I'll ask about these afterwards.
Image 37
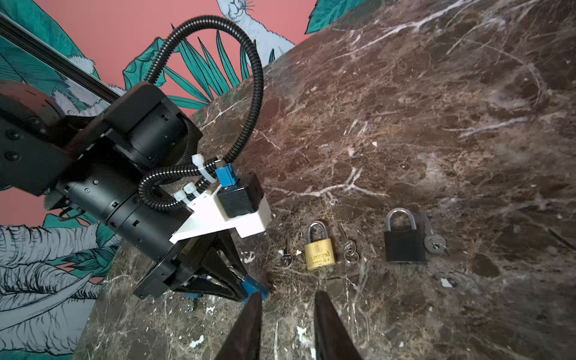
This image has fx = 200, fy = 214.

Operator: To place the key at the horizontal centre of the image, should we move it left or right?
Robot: left
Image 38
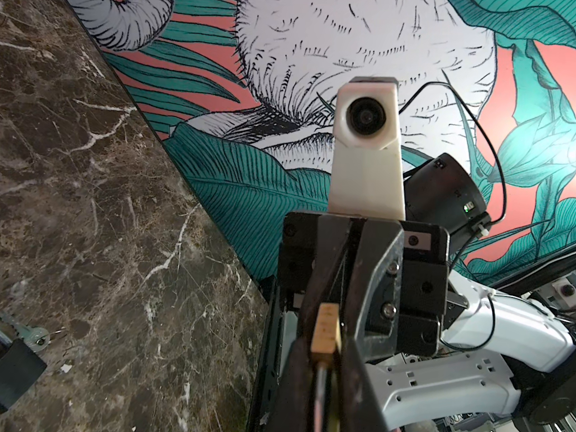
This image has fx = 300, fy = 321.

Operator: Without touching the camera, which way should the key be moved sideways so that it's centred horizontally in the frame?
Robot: right
